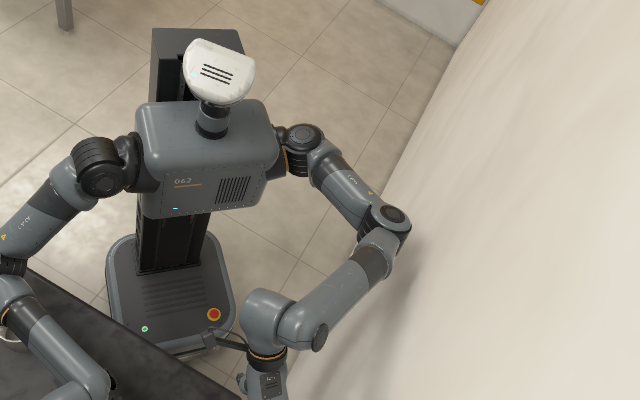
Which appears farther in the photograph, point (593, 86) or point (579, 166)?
point (593, 86)

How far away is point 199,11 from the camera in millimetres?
3029

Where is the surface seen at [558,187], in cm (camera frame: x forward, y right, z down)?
(61.7, 28.3, -1.5)

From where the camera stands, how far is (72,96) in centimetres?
245.5

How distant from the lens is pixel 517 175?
787mm

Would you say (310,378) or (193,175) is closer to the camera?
(193,175)

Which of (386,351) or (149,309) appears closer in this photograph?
(386,351)

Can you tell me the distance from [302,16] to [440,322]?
2900mm

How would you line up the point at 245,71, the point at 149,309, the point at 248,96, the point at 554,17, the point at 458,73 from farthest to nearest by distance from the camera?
the point at 248,96 → the point at 458,73 → the point at 149,309 → the point at 554,17 → the point at 245,71

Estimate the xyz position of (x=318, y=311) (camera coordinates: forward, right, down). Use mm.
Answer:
(765, -2, 164)

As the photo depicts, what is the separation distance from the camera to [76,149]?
3.355ft

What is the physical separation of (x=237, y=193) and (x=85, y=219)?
1242mm

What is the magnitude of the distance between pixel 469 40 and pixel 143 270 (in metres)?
2.23

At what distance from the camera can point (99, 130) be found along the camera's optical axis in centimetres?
240.2

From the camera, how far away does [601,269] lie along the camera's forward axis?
43.7 cm

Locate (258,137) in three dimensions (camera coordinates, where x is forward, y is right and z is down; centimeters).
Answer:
(111.3, -13.2, -13.4)

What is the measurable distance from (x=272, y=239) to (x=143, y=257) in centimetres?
72.9

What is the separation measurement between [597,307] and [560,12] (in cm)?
94.4

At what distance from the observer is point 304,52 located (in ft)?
10.24

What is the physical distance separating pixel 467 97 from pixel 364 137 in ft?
3.82

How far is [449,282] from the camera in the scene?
0.80 meters

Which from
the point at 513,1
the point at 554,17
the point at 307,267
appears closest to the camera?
the point at 554,17

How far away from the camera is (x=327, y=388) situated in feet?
3.98
